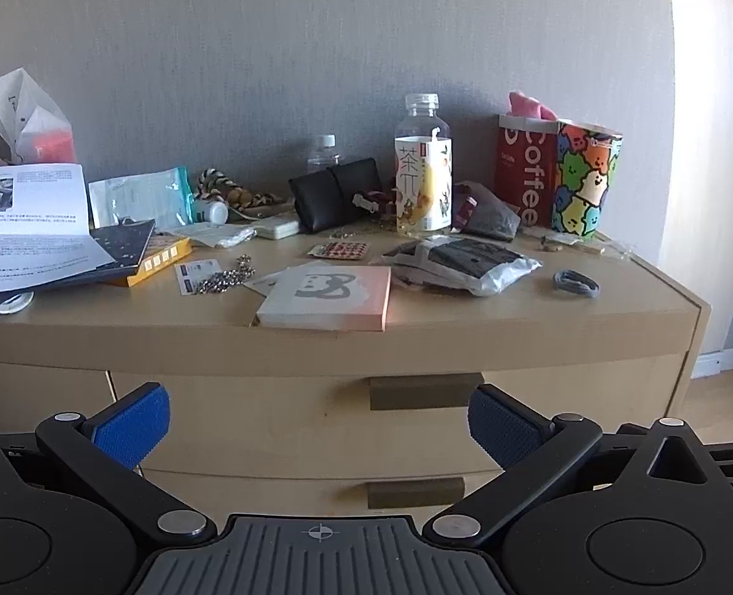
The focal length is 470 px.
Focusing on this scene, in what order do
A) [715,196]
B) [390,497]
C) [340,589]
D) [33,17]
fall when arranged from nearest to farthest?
[340,589]
[390,497]
[33,17]
[715,196]

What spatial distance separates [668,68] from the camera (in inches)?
24.81

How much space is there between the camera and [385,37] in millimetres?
616

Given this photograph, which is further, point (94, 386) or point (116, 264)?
point (116, 264)

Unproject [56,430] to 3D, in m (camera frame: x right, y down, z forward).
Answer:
(-0.066, 0.030, 0.081)

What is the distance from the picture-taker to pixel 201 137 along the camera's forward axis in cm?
66.3

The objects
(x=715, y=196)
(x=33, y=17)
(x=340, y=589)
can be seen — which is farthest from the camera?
(x=715, y=196)

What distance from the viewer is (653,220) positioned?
0.74 meters

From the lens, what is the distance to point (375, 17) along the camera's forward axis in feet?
1.98

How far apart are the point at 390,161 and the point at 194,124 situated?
1.022 ft

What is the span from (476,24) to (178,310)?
59.1 centimetres

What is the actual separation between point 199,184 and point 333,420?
47.5cm

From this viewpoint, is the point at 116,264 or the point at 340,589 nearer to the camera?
the point at 340,589

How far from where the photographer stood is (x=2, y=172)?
1.574 ft

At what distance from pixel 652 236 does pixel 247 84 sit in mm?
759

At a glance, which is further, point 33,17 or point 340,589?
point 33,17

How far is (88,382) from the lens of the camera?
37.0 centimetres

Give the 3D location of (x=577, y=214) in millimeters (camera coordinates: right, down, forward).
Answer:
(271, -102, 545)

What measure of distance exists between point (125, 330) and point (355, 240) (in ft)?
0.96

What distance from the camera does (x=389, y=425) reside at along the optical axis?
39.7 cm

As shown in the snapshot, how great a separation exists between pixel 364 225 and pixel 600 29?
52.8 cm

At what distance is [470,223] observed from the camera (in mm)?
584

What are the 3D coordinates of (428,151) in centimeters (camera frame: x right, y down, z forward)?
(7.3, -16.6, 51.5)
